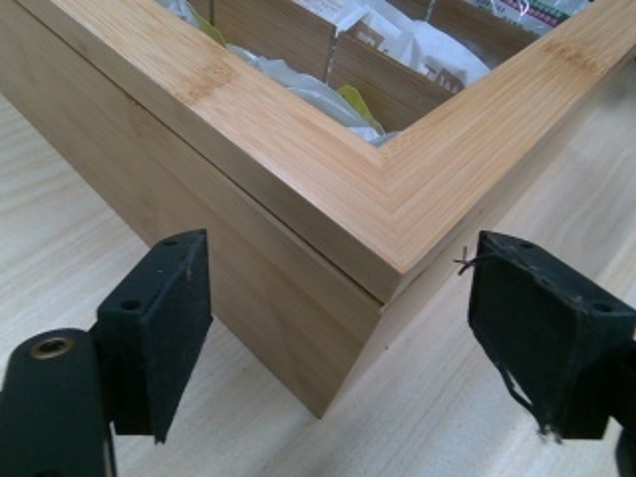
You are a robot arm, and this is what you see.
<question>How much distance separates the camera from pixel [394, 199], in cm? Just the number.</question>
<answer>8.9</answer>
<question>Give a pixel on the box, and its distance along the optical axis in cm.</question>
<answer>[281, 179], 8.8 centimeters</answer>
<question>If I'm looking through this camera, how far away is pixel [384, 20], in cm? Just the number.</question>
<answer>19.5</answer>
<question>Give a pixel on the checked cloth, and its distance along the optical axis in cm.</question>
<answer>no checked cloth visible</answer>
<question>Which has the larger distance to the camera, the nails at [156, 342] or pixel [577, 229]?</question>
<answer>not in this picture</answer>
